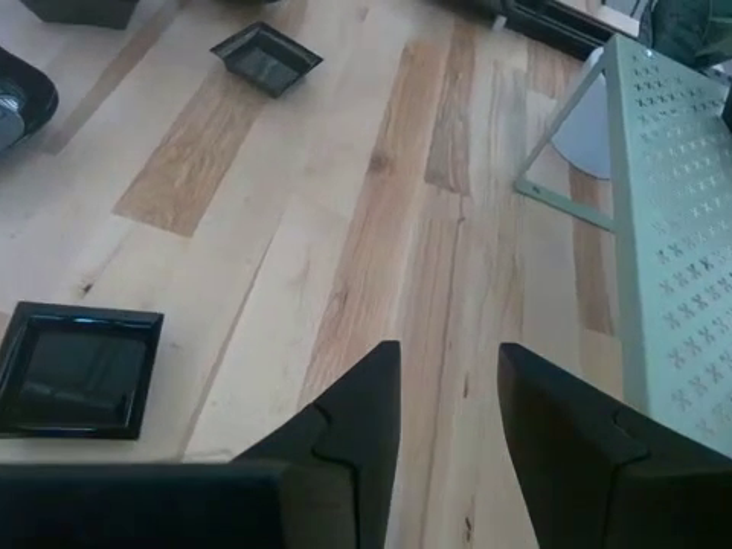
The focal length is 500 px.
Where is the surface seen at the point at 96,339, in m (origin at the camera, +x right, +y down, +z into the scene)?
(-0.127, 0.031, 0.245)

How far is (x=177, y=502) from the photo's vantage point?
0.037 m

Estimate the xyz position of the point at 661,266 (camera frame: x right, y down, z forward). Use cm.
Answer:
(12.0, -0.3, 19.3)

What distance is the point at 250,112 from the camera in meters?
0.371

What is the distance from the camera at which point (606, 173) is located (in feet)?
1.438

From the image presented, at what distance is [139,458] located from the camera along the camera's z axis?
231 millimetres

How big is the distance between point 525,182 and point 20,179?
351mm

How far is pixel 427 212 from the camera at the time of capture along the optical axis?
36.3 centimetres

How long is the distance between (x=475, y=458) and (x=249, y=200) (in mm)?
209

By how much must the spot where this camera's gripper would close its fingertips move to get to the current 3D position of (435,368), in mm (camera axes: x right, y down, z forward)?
(23, 37, 188)

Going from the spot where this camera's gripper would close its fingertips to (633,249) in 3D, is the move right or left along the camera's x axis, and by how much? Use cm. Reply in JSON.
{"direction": "right", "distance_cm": 9.1}

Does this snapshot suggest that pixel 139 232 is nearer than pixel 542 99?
Yes

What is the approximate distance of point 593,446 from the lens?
0.062m

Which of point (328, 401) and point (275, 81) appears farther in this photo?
point (275, 81)

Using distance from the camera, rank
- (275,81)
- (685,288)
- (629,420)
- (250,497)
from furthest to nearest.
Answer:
(275,81), (685,288), (629,420), (250,497)

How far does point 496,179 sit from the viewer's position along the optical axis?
15.98 inches

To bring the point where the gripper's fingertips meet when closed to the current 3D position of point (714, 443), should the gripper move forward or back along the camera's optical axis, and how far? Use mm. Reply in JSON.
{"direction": "forward", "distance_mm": 44}

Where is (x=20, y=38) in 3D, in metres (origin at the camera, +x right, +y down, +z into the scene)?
(-0.229, -0.157, 0.348)

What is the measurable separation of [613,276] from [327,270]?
23.2 cm

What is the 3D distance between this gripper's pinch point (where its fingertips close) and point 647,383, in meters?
0.093

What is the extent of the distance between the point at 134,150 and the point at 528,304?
0.279 meters

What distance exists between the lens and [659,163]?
0.768 ft

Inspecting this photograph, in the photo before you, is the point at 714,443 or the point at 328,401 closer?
the point at 328,401

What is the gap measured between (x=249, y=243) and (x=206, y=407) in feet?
0.338

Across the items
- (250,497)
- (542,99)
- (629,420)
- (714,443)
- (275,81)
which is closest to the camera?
(250,497)

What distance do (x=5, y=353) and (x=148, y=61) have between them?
23.5 cm

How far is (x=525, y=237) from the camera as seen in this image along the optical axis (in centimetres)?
37.9
